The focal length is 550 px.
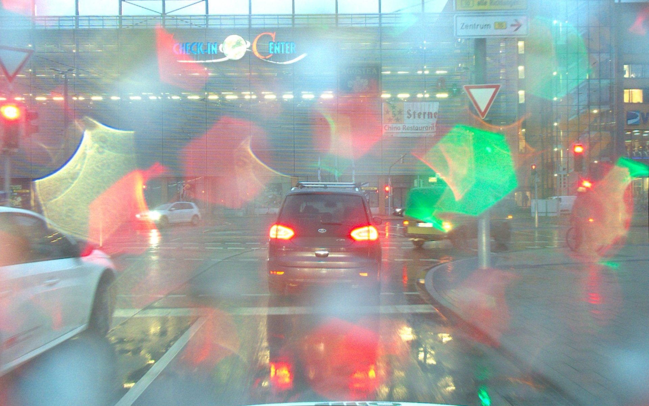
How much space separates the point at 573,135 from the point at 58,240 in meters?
10.6

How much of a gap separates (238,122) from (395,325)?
201ft

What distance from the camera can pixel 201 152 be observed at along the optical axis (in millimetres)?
66743

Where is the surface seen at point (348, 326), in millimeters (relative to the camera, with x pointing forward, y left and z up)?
(7838, -268, -1735)

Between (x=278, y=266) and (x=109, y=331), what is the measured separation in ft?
8.72

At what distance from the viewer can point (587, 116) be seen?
1174cm

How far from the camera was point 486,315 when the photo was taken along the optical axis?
7.24m

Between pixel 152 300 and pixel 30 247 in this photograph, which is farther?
pixel 152 300

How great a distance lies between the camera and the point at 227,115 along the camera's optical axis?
220 ft

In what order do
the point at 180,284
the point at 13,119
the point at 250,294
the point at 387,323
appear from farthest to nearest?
the point at 13,119
the point at 180,284
the point at 250,294
the point at 387,323

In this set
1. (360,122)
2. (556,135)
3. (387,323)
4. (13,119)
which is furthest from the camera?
(360,122)

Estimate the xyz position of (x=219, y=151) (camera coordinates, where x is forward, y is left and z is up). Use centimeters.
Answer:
(6685, 1352, 567)

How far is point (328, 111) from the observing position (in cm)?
6686

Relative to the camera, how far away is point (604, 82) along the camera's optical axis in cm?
1173

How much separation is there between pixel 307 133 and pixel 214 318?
59940 mm

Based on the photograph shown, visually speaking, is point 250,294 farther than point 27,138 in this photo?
No

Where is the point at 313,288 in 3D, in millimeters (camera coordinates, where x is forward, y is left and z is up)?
(7923, 236, -1231)

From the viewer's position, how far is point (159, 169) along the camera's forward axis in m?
67.1

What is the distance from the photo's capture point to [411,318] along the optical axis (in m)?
7.79

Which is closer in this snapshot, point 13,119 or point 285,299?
point 285,299

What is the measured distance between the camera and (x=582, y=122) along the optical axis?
11.9 m

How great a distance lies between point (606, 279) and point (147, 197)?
63.9m

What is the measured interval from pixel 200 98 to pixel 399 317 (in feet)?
206
